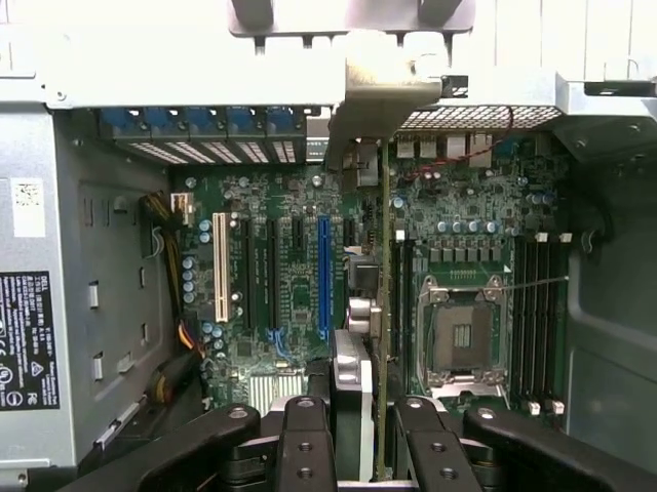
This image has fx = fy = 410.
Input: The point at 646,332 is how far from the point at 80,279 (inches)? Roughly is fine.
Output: 13
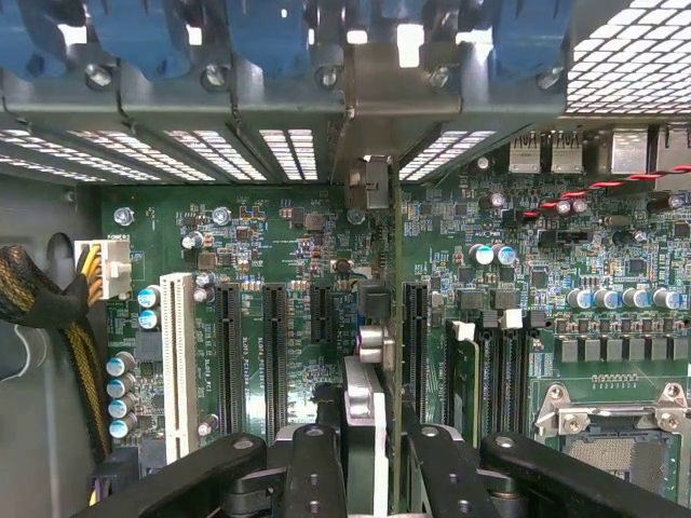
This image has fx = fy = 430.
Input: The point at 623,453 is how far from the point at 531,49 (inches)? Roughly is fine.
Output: 8
